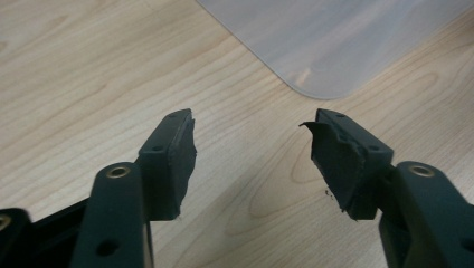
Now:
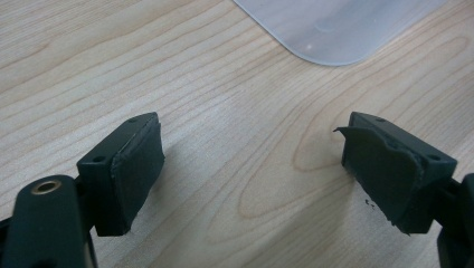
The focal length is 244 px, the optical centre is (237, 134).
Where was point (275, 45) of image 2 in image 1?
[279, 82]
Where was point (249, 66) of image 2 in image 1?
[258, 100]
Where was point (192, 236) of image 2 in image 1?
[216, 230]
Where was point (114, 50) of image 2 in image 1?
[155, 89]
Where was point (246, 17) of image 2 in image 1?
[256, 59]
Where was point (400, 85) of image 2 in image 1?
[379, 114]
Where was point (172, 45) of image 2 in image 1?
[198, 84]
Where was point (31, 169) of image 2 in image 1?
hidden
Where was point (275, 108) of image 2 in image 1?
[278, 134]
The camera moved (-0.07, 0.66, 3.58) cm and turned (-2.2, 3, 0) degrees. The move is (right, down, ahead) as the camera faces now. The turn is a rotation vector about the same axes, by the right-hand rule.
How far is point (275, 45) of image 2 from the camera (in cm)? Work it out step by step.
Same point in image 1: (279, 82)
Lens distortion: small
With the camera's turn undone = (279, 82) rotated by (2.2, -3, 0) degrees = (266, 73)
Shift in y = 73 − 45 = 28 px
Pixels from centre = 73 − 134 = -61 px
Depth = (focal length × move down − pixels from centre × move ahead) / shift = (244 × 0.66 − (-61) × 3.58) / 28 = (161.04 − (-218.38)) / 28 = 379.42 / 28 = 13.6 cm
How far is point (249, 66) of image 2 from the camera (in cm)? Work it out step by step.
Same point in image 1: (258, 100)
Lens distortion: small
With the camera's turn undone = (258, 100) rotated by (2.2, -3, 0) degrees = (245, 91)
Shift in y = 91 − 66 = 25 px
Pixels from centre = 91 − 134 = -43 px
Depth = (focal length × move down − pixels from centre × move ahead) / shift = (244 × 0.66 − (-43) × 3.58) / 25 = (161.04 − (-153.94)) / 25 = 314.98 / 25 = 12.6 cm
